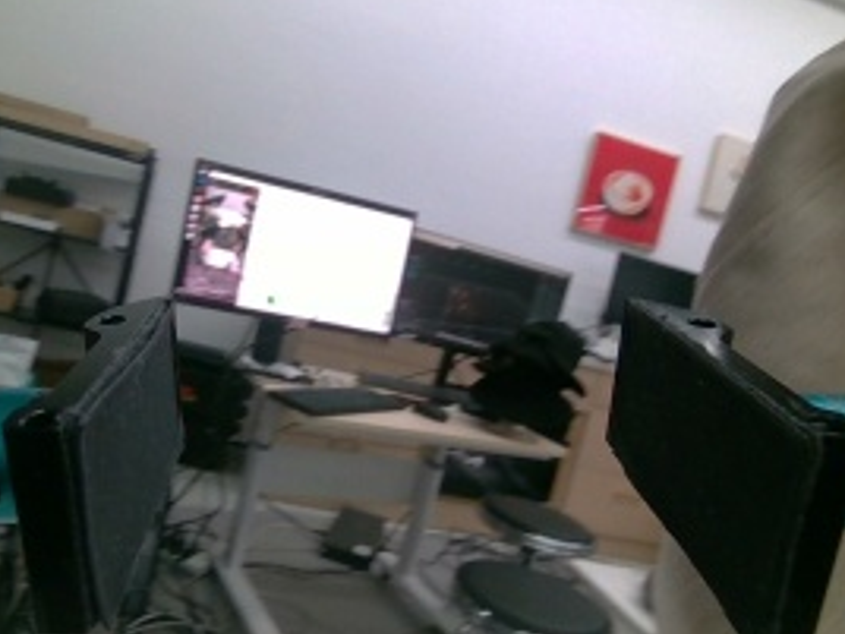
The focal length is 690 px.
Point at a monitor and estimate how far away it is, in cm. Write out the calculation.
Location: (301, 250)
Edges: (185, 228), (405, 272)
Span in pixels = sqrt((405 - 185)^2 + (272 - 228)^2) = 224 px
Real span ≈ 62.3 cm
Distance from the camera = focal length * real span / span in pixels = 690 * 62.3 / 224 = 191.9 cm
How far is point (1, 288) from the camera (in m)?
2.831
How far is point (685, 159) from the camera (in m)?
3.597
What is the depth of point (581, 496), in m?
2.994
